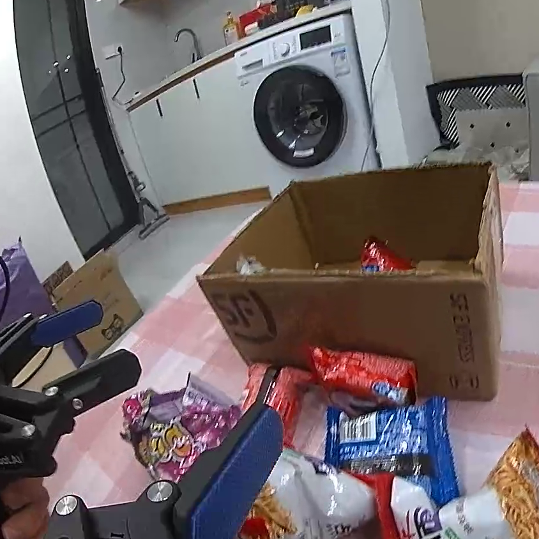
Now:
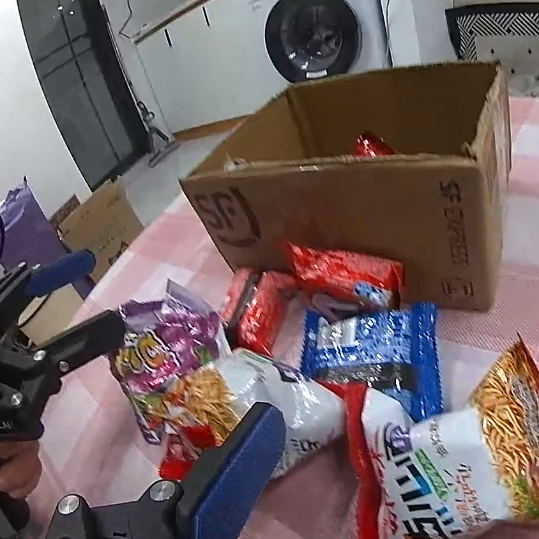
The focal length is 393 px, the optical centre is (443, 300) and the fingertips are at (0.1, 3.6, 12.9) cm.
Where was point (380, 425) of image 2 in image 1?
[410, 509]
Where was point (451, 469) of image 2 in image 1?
out of view
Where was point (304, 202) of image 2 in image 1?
[321, 308]
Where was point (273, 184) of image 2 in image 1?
[291, 290]
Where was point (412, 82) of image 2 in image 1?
[413, 185]
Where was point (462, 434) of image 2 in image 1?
[485, 513]
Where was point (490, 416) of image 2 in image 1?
[507, 496]
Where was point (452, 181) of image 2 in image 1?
[461, 293]
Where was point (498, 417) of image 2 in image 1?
[514, 497]
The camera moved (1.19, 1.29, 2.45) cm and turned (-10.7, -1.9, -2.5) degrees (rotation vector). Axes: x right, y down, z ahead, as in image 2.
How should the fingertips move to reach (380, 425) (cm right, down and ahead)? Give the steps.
Match in image 1: (410, 509)
Lens distortion: significant, but it mostly cancels in the depth
With the camera's turn undone = (410, 509) rotated by (10.7, 1.9, 2.5) degrees = (418, 421)
Disparity in x = 418 - 380 = 38 px
Pixels from centre = 418 - 443 = -25 px
Depth = (focal length * move right - pixels from centre * move ahead) / disparity = (393 * 1.19 - (-25) * 2.45) / 38 = (467.67 - (-61.25)) / 38 = 528.92 / 38 = 13.9 cm
Right of the camera ~ -2.3 cm
Down from the camera ~ 4.6 cm
Offset = (right, down, depth) - fingertips = (-2.3, 4.6, 13.9) - (0.1, 3.6, 12.9) = (-2.4, 1.0, 1.0) cm
Between the fingers? maybe
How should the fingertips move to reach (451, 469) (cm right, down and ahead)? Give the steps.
Match in image 1: out of view, so can't triangulate
Depth ~ 12.4 cm
Right of the camera ~ 0.3 cm
Down from the camera ~ 5.7 cm
Offset = (right, down, depth) - fingertips = (0.3, 5.7, 12.4) - (0.1, 3.6, 12.9) = (0.2, 2.1, -0.5) cm
Between the fingers? no
